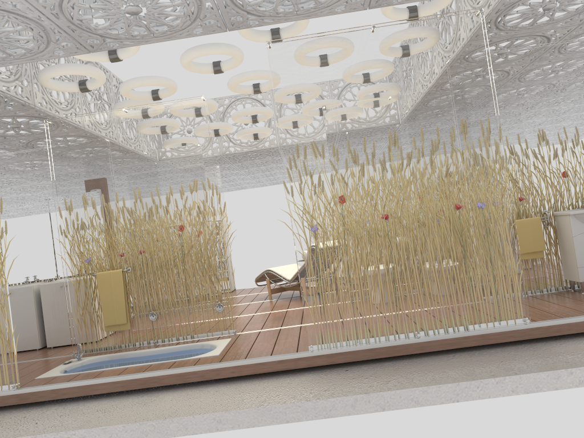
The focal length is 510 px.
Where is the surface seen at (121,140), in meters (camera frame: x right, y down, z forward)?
(-1.87, -0.86, 5.53)

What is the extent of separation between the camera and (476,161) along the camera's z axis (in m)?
4.12

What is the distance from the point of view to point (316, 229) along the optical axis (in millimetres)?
4162

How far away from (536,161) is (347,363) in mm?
2974

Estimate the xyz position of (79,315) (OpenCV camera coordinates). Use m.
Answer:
(-2.31, 1.05, 5.51)

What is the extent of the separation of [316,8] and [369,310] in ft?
8.25

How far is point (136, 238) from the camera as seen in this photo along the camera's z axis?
18.0 ft

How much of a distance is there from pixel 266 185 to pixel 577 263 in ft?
43.8

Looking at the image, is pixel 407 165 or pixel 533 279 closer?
pixel 407 165

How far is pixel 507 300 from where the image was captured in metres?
4.08

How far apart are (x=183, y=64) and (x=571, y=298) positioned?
4661mm

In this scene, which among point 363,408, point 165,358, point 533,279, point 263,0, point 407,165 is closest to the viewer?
point 363,408

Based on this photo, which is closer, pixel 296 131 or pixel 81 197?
pixel 296 131

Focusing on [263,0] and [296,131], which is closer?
[263,0]

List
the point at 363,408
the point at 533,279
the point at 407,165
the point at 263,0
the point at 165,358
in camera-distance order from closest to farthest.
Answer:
the point at 363,408 → the point at 263,0 → the point at 407,165 → the point at 165,358 → the point at 533,279

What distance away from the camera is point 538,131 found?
533cm

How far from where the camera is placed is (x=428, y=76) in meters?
4.15

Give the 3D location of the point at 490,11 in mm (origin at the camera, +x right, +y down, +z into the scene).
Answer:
(1876, -1962, 4774)

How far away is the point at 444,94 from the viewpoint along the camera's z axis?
4.14 metres

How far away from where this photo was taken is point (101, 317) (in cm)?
550

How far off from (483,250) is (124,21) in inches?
132

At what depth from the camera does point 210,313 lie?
17.9 feet

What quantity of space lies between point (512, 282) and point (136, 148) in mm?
3980
